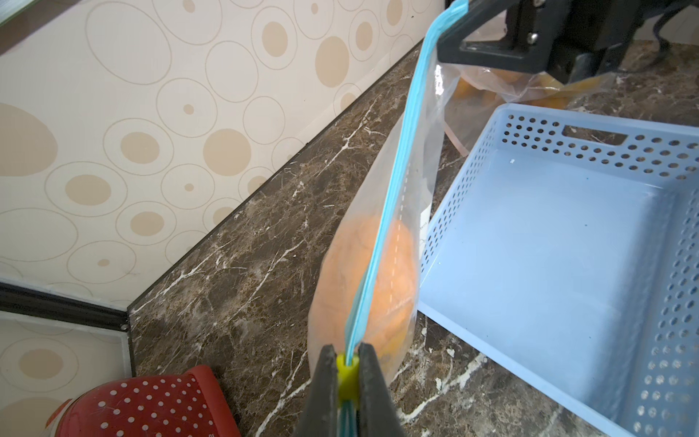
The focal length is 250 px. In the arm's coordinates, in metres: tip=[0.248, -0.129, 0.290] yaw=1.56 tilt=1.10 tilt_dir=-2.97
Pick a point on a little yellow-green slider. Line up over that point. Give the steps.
Little yellow-green slider: pixel (346, 377)
Going straight down, the gripper lands at: (347, 356)
Gap right in the image ≈ 0.004 m
Gap up in the image ≈ -0.007 m
Image right, in the arm's axes = (cos(yaw), sin(yaw)) = (cos(1.56), sin(1.56)) = (0.011, 1.000)
Image up, in the arm's axes = (-sin(yaw), cos(yaw)) = (-1.000, 0.011)
Move = gap right × image right + gap up × image up = 0.004 × (0.011, 1.000) + (-0.007) × (-1.000, 0.011) = (0.007, 0.004) m
Goal = tip + move = (0.248, -0.129) + (0.007, 0.004) = (0.255, -0.125) m
Distance to move = √(0.007² + 0.004²) = 0.008 m
Lined up to begin with (within 0.02 m)? 0.008 < 0.02, so yes
